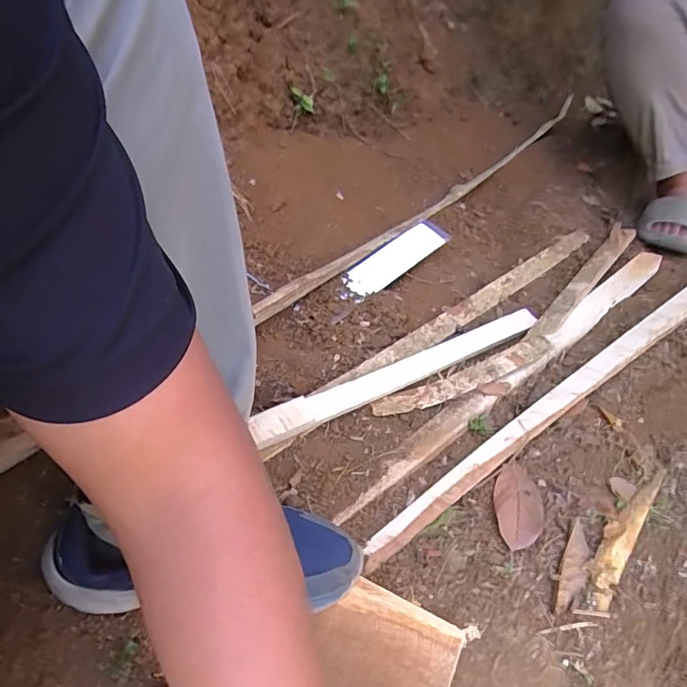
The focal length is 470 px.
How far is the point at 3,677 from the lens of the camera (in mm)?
389

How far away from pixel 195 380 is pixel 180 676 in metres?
0.142

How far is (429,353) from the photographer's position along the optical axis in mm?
748

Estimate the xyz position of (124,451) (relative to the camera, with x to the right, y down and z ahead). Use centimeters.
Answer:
(-9.6, 4.8, 20.5)

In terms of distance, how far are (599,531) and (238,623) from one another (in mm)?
486

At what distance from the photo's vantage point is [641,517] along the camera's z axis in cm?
55.3

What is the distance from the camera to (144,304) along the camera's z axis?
202 mm

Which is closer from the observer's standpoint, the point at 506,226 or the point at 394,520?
the point at 394,520

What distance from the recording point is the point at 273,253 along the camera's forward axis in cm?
84.3

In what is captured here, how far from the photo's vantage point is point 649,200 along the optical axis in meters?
1.128

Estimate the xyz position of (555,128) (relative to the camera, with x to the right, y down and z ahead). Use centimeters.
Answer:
(59.4, -59.9, 134.3)

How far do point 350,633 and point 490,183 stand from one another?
1019 millimetres

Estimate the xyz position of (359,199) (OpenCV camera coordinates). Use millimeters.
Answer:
(32, -297, 993)

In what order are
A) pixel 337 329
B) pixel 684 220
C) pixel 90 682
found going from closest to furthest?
pixel 90 682 → pixel 337 329 → pixel 684 220

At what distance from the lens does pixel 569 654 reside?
1.442ft

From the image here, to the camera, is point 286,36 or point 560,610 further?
point 286,36

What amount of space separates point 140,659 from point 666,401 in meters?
0.761

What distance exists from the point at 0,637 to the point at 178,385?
15.30 inches

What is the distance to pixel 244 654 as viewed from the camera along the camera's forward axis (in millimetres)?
211

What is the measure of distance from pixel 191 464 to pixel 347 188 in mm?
856

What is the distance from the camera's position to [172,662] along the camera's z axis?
22.0 cm

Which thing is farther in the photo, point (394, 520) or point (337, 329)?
point (337, 329)

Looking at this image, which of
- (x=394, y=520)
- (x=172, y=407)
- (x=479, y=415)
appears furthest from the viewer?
(x=479, y=415)
